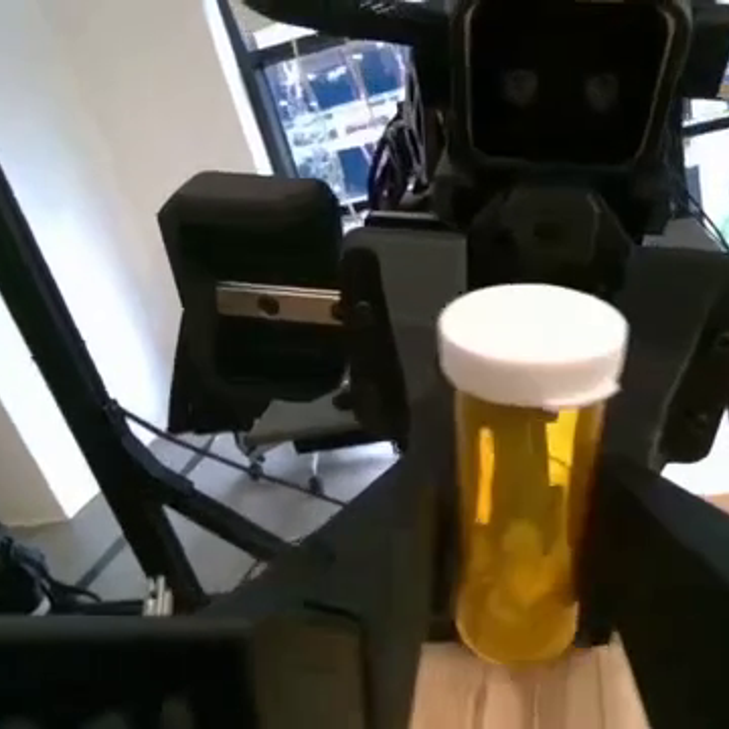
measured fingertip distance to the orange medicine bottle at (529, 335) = 3.5 cm.
